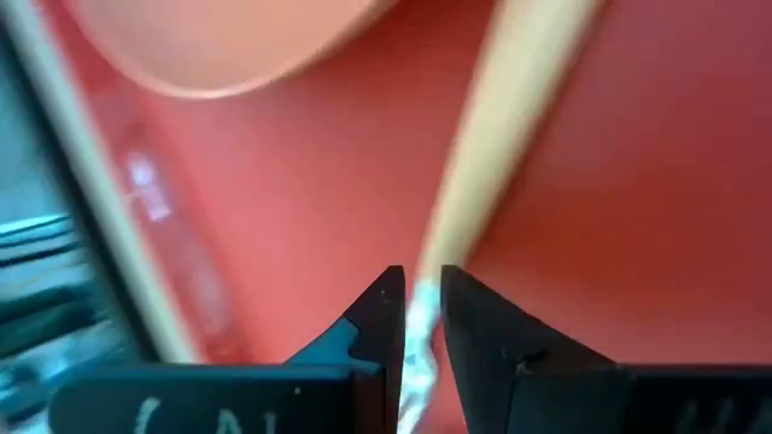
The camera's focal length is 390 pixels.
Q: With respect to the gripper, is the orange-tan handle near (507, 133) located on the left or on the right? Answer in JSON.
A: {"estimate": "right"}
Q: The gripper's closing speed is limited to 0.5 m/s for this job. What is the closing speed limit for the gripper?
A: The gripper's closing speed limit is 0.5 m/s.
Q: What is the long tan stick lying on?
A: A red surface
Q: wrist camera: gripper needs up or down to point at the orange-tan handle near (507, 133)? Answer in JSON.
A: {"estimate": "up"}
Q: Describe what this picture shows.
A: A dark two-fingered gripper is positioned over a long tan stick with a pale, shiny end, lying on a red surface near a rounded orange-pink object.
